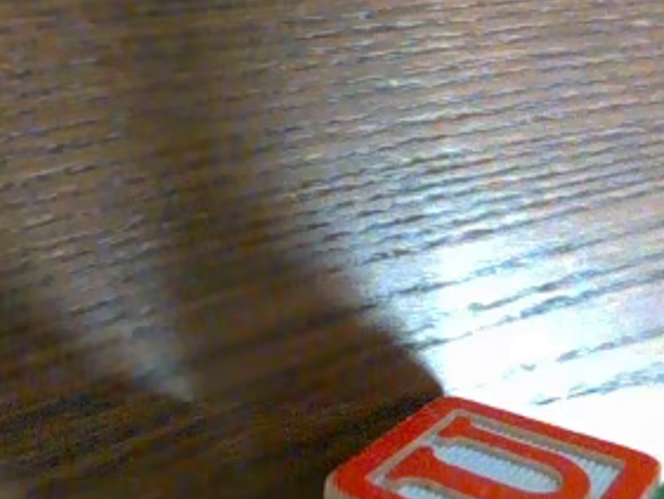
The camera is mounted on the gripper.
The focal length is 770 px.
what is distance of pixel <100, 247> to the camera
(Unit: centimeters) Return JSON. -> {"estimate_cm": 8.1}
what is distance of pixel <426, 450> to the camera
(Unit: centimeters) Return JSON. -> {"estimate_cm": 9.6}
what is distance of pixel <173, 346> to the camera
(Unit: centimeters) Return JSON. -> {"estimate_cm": 8.8}
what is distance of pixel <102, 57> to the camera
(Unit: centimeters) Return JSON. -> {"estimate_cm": 7.7}
